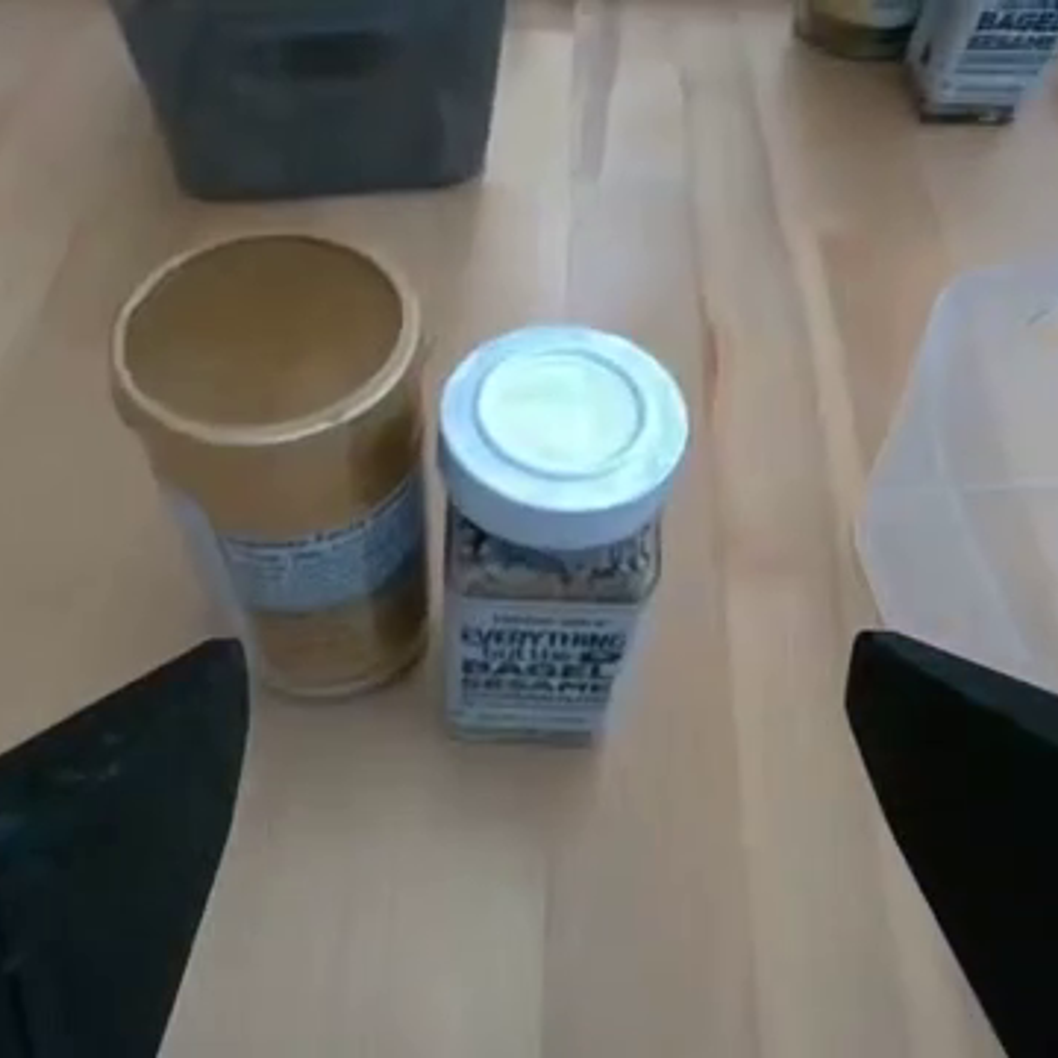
the depth move for the lid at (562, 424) to reach the grey bin at (321, 98), relative to the camera, is farther
Moving the lid over to the grey bin at (321, 98) requires a horizontal shift in the frame to the left.
The lid is the target; the vertical direction the grey bin at (321, 98) needs to travel in the image is down.
